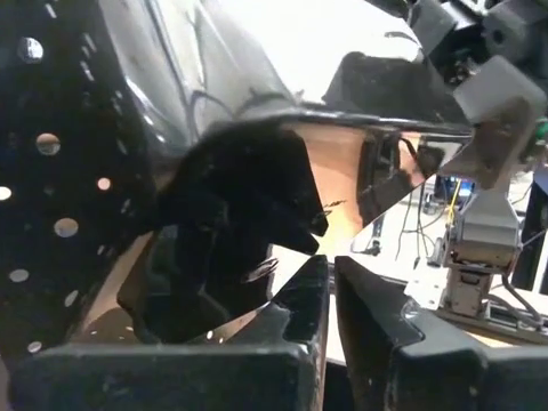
Of the surface at (321, 309) and the surface at (438, 30), the more remote from the camera is the surface at (438, 30).
Measured from the camera, the surface at (466, 42) is 167mm away.
A string stretched from the surface at (461, 276) to the surface at (466, 17) would measure 405mm.
The distance between the lens and the surface at (387, 308) is 69mm.
The segment joining the surface at (520, 142) and the surface at (466, 42) has a length of 57mm.
